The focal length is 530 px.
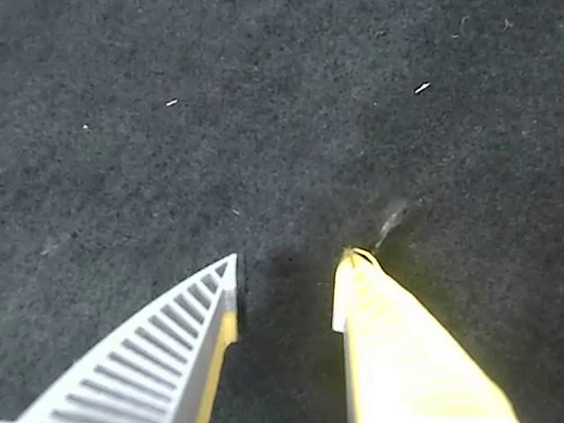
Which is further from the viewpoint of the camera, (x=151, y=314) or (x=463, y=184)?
(x=463, y=184)

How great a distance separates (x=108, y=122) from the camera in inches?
5.65

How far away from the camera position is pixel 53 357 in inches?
5.37

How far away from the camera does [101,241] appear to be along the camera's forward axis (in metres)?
0.140

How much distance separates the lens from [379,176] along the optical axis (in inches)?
5.57

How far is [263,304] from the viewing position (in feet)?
0.452

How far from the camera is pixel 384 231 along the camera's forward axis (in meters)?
0.140

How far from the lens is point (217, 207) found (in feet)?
0.461

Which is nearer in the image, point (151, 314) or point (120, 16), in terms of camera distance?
point (151, 314)

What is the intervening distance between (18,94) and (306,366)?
10.6 cm

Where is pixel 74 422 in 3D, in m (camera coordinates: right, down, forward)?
(-0.031, 0.031, 0.080)

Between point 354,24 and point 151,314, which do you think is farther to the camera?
point 354,24

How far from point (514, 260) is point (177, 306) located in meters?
0.087

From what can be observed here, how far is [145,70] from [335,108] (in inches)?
2.10

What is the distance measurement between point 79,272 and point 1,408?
0.038 metres

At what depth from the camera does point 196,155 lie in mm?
142

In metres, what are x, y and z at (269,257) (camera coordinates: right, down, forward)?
(-0.003, 0.012, 0.139)

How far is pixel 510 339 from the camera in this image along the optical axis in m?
0.137

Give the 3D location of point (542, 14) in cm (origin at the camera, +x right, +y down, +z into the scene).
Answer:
(7.1, -5.4, 14.7)

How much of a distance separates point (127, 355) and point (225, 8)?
0.098 m

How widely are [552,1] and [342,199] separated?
8.0 cm
